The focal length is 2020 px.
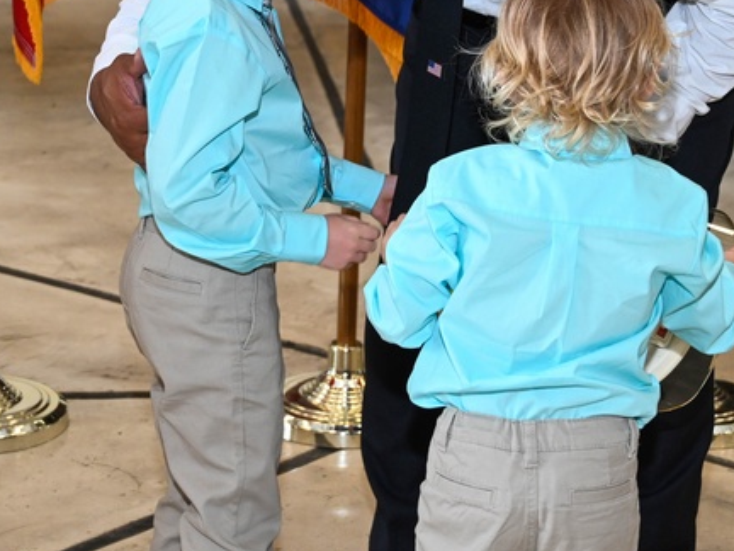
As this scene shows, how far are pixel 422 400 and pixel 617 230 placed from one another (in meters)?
0.29

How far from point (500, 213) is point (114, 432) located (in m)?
1.62

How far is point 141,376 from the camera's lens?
151 inches

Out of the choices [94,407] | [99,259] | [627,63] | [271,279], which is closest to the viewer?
[627,63]

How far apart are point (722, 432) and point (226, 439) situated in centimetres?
138

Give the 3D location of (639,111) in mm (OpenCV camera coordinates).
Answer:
(283, -170, 2089)

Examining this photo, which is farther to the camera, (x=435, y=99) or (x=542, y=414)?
(x=435, y=99)

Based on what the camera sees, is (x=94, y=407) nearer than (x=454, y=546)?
No

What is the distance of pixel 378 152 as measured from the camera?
206 inches

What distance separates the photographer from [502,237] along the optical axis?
210 cm

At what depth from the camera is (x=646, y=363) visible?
232cm

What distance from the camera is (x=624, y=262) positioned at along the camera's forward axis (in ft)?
6.96

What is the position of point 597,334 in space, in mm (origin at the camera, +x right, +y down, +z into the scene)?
(245, 62, 2149)

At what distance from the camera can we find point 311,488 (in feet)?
11.1

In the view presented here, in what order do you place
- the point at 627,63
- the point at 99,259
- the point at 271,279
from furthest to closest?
the point at 99,259, the point at 271,279, the point at 627,63

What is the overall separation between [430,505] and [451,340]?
187mm

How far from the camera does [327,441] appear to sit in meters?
3.55

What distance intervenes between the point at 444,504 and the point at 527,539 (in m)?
0.10

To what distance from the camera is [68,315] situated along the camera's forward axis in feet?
13.5

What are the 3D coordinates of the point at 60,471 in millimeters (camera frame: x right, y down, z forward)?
(-514, 329, 3414)

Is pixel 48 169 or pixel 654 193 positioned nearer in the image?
pixel 654 193

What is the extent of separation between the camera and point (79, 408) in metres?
3.67

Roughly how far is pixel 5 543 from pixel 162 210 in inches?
39.2
